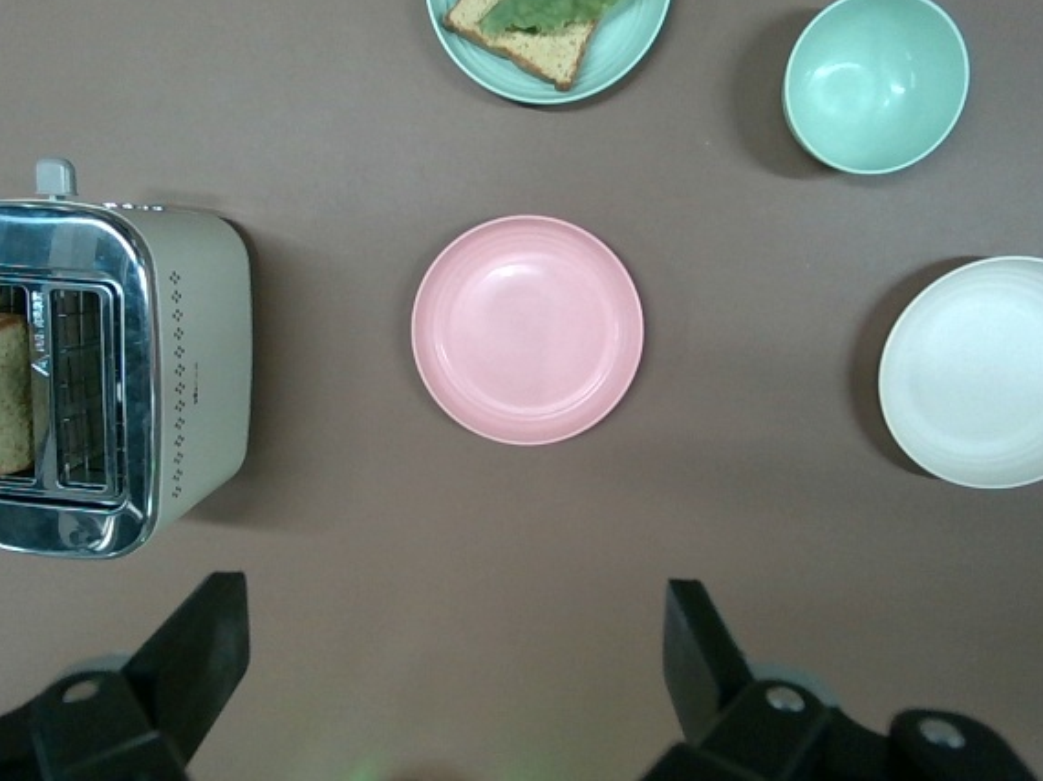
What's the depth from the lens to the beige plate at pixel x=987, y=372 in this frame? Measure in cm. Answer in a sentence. The beige plate at pixel x=987, y=372 lies at roughly 59.8 cm from the camera.
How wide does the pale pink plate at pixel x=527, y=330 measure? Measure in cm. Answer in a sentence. The real-world width of the pale pink plate at pixel x=527, y=330 is close to 20.2 cm.
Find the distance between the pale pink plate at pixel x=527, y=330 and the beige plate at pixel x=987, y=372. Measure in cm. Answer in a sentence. A string stretched from the pale pink plate at pixel x=527, y=330 to the beige plate at pixel x=987, y=372 would measure 39.3 cm.
